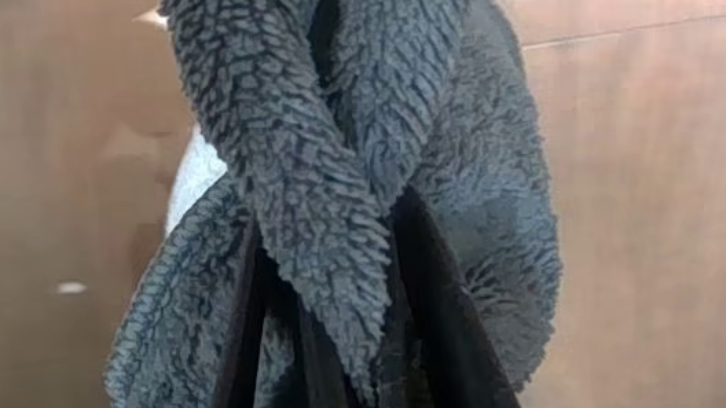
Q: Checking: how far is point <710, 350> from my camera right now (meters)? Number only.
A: 0.562
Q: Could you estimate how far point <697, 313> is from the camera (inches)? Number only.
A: 21.7
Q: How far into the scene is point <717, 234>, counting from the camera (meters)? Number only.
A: 0.533
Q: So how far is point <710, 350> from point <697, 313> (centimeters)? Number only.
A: 2.9
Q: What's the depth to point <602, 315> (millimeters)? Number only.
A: 541
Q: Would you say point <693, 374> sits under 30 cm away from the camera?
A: no
